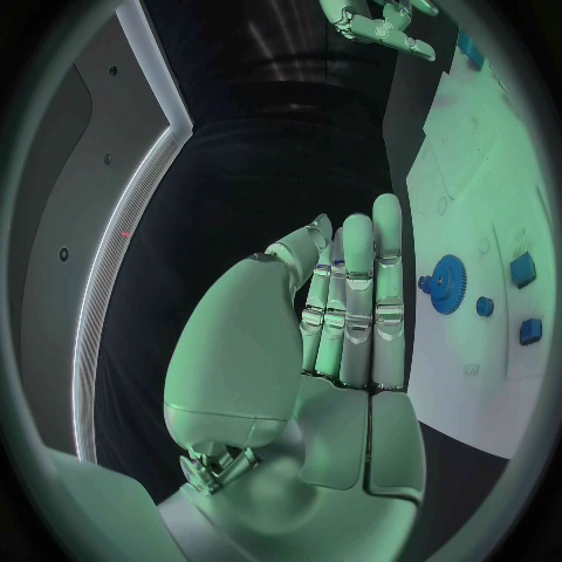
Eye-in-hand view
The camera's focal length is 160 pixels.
the surface at (413,276) camera depth (centimetres) = 23.0
the surface at (398,176)-the surface at (329,191) closer to camera = surface at (398,176)
measured distance the surface at (329,191) to the surface at (413,276) (centimetres) = 58.9
camera depth of the surface at (223,265) (centimetres) = 69.7
the surface at (317,177) depth (centimetres) = 74.2
camera depth of the surface at (223,242) (centimetres) = 72.8
the surface at (363,160) camera range (centimetres) = 73.8
the surface at (317,177)–the surface at (398,176) distance (centimetres) = 49.6
